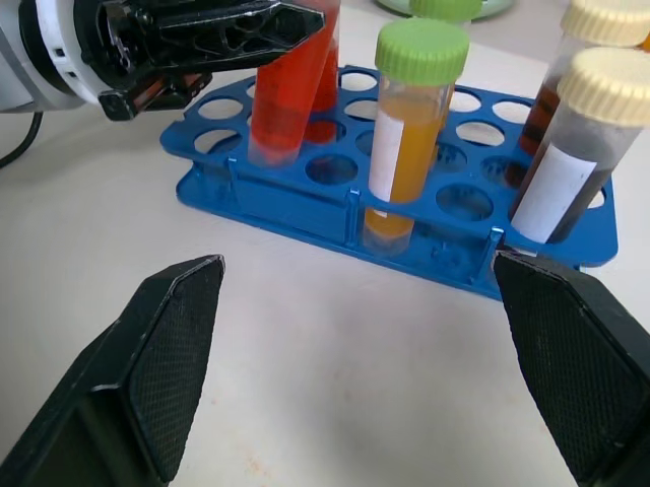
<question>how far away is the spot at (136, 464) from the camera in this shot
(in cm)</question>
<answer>6.2cm</answer>
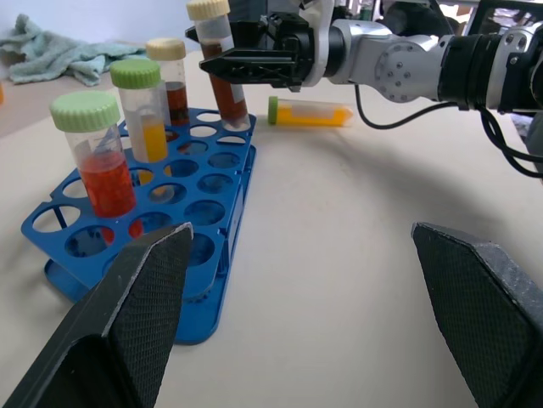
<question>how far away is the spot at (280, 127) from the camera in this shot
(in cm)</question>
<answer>44.2cm</answer>
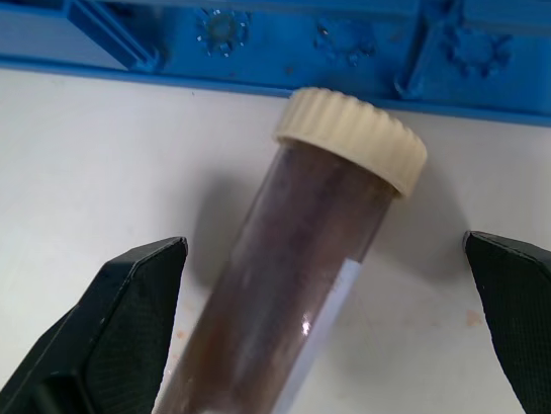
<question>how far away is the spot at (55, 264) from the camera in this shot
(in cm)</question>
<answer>11.6cm</answer>
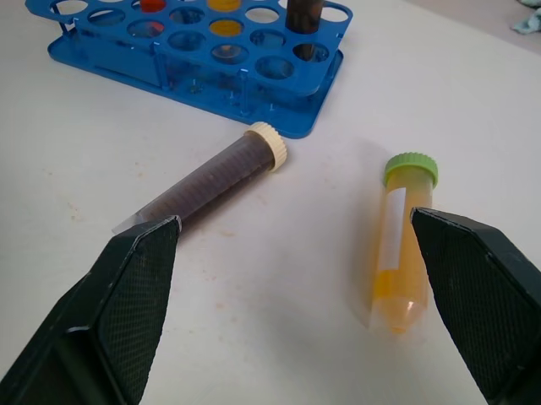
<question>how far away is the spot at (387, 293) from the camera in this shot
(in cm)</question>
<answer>16.8cm</answer>
